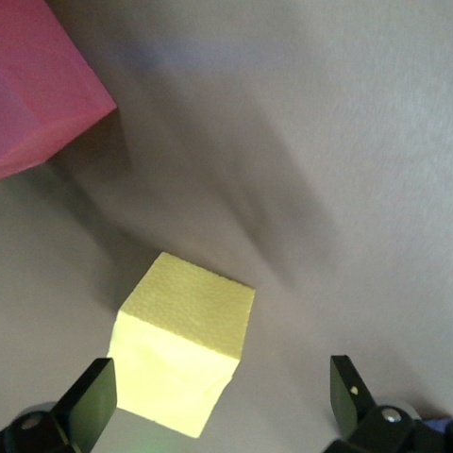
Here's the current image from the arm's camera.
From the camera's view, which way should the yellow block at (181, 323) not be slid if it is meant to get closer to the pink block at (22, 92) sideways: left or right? right
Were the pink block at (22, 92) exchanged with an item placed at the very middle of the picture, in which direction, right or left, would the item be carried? left
